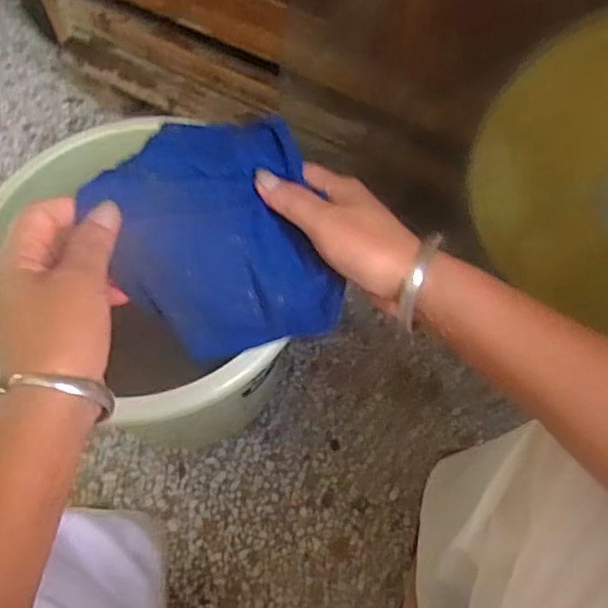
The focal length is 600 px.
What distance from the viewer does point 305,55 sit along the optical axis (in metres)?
0.754

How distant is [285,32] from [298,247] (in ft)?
1.555

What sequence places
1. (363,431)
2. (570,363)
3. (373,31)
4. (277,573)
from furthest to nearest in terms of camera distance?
1. (363,431)
2. (277,573)
3. (373,31)
4. (570,363)

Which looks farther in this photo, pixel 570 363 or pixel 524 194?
pixel 524 194

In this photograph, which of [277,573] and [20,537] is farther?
[277,573]

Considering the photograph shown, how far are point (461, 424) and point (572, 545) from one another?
424 mm

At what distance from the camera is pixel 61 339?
11.17 inches

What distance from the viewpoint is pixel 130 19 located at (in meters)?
0.887

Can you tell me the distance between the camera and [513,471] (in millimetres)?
452

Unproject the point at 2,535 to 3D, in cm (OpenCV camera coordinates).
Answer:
(-12.4, 9.5, 24.7)

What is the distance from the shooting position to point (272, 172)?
0.378 metres

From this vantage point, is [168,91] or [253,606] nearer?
[253,606]

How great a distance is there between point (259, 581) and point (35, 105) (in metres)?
0.889

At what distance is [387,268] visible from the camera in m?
0.344

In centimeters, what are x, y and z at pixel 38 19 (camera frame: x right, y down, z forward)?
(-47.0, -50.3, 106.1)

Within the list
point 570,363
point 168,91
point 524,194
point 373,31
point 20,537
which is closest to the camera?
point 20,537

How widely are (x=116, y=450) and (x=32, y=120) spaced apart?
628 mm

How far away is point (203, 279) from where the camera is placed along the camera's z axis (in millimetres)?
368

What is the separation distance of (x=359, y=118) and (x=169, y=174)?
0.531 meters

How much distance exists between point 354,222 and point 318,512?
520 mm

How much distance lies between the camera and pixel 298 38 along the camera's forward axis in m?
0.740

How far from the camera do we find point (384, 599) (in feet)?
2.369

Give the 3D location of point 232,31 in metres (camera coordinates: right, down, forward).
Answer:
(-0.094, -0.360, 0.793)
